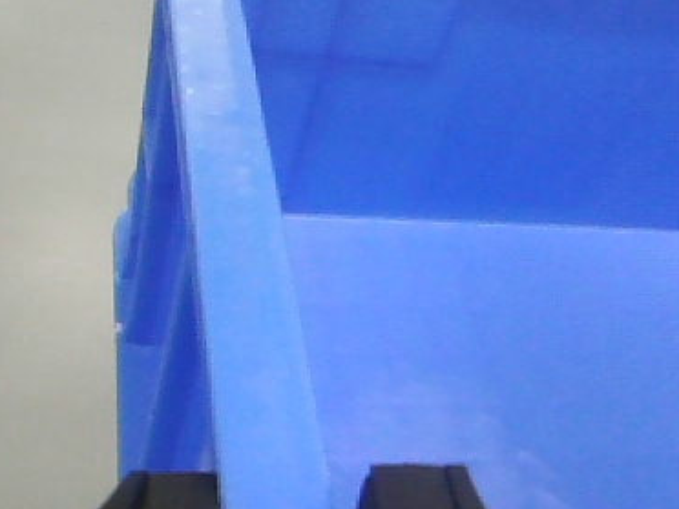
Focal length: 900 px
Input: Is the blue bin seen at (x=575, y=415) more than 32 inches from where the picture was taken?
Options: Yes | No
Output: No
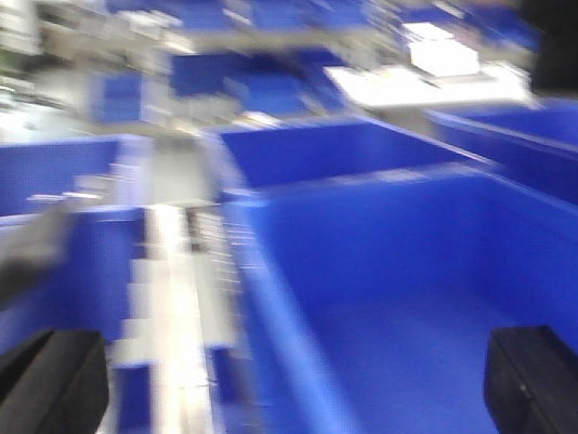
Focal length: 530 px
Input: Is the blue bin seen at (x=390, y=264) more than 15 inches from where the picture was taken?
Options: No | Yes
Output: Yes
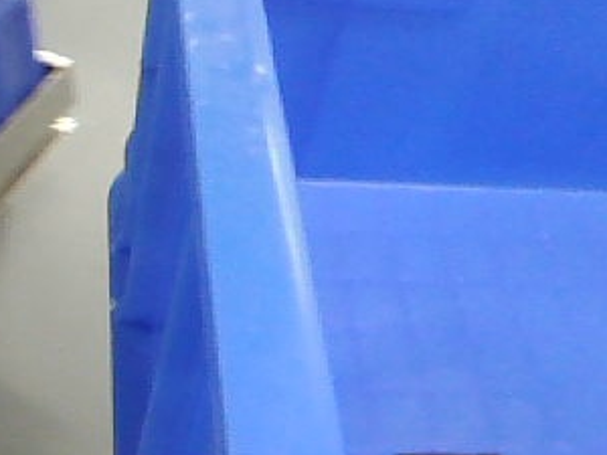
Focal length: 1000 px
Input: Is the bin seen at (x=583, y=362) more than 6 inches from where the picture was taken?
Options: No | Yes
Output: Yes
